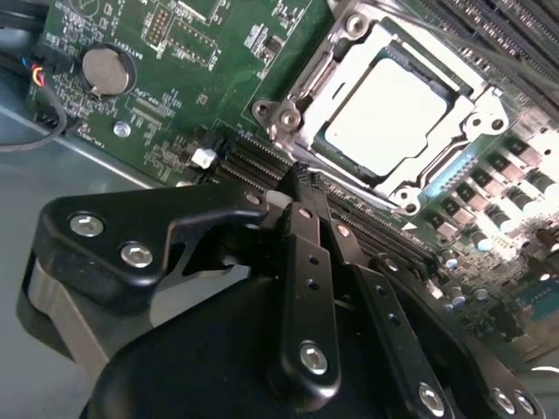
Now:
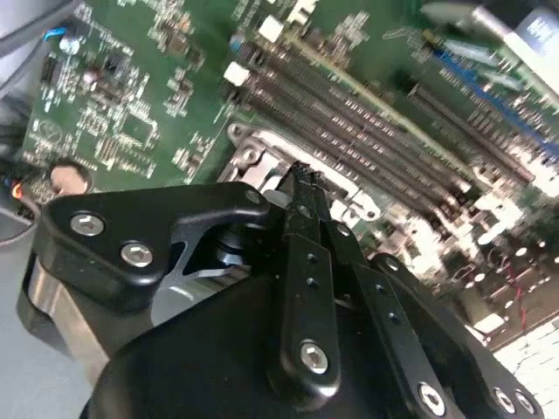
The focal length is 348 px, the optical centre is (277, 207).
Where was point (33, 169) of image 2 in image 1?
[58, 57]
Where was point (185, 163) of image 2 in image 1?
[261, 47]
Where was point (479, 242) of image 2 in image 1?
out of view
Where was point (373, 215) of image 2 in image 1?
[500, 125]
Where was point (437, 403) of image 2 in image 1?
on the gripper
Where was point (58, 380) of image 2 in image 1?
hidden
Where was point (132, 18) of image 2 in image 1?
out of view
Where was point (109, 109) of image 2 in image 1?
out of view
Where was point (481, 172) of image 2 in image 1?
out of view
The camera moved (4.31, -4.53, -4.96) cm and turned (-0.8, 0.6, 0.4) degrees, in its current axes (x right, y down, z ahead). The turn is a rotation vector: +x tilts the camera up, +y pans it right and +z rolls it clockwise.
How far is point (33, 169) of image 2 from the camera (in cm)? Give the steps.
In image 1: (58, 57)
Lens distortion: small
Without the rotation = (58, 57) rotated by (0.8, -0.6, -0.4) degrees = (50, 52)
Disparity in y = 52 - 169 = -117 px
Pixels from centre = 52 - 207 = -155 px
Depth = (focal length · move down - pixels from centre · move ahead) / disparity = (348 · (-4.53) - (-155) · (-4.96)) / (-117) = (-1576.44 - 768.8) / (-117) = -2345.24 / (-117) = 20.0 cm
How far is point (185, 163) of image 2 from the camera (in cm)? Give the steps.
In image 1: (261, 47)
Lens distortion: small
Without the rotation = (261, 47) rotated by (0.8, -0.6, -0.4) degrees = (256, 41)
Disparity in y = 41 - 163 = -122 px
Pixels from centre = 41 - 207 = -166 px
Depth = (focal length · move down - pixels from centre · move ahead) / disparity = (348 · (-4.53) - (-166) · (-4.96)) / (-122) = (-1576.44 - 823.36) / (-122) = -2399.8 / (-122) = 19.7 cm
